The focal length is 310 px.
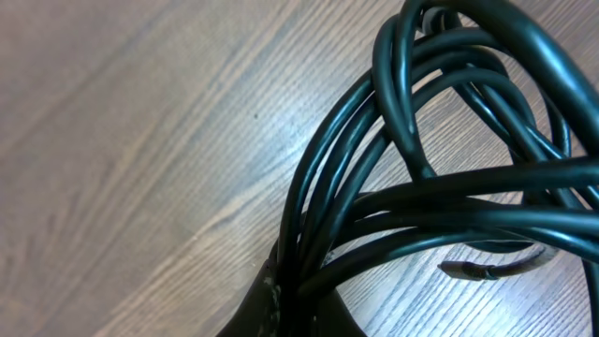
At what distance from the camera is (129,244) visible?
31.3 cm

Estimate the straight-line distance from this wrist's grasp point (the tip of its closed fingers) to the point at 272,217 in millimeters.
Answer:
215

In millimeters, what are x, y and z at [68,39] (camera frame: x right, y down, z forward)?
(-259, -145, 337)

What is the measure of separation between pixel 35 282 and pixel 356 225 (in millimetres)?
385

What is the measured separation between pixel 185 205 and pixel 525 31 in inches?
12.12

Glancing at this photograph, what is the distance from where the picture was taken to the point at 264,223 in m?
0.31

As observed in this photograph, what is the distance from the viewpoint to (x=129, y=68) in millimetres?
330

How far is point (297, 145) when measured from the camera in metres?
0.31

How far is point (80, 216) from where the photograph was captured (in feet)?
1.04

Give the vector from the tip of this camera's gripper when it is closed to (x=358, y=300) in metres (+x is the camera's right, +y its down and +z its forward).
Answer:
(0.058, 0.096, 0.202)

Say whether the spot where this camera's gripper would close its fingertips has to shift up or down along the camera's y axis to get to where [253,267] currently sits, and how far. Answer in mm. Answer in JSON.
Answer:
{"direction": "down", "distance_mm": 65}

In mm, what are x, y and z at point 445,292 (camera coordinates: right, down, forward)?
(141, 120, 294)

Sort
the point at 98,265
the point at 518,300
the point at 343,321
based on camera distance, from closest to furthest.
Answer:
1. the point at 343,321
2. the point at 518,300
3. the point at 98,265

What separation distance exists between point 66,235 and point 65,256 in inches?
0.88

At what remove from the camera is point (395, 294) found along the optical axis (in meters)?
0.30

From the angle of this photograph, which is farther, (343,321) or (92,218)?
(92,218)

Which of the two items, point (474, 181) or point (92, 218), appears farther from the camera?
point (92, 218)

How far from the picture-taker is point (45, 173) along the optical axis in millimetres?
324

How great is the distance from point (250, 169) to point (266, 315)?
25.5 centimetres

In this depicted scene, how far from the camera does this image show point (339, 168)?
84 millimetres

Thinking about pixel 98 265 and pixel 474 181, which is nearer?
pixel 474 181

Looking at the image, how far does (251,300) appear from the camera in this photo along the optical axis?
69 millimetres

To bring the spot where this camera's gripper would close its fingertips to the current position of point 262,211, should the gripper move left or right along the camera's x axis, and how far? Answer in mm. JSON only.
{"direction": "left", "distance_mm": 38}

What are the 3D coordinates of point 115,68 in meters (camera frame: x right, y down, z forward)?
(-0.203, -0.110, 0.331)

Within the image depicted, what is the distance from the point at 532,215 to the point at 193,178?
0.30 metres

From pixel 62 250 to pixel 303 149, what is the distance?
275mm

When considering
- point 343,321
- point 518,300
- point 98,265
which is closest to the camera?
point 343,321
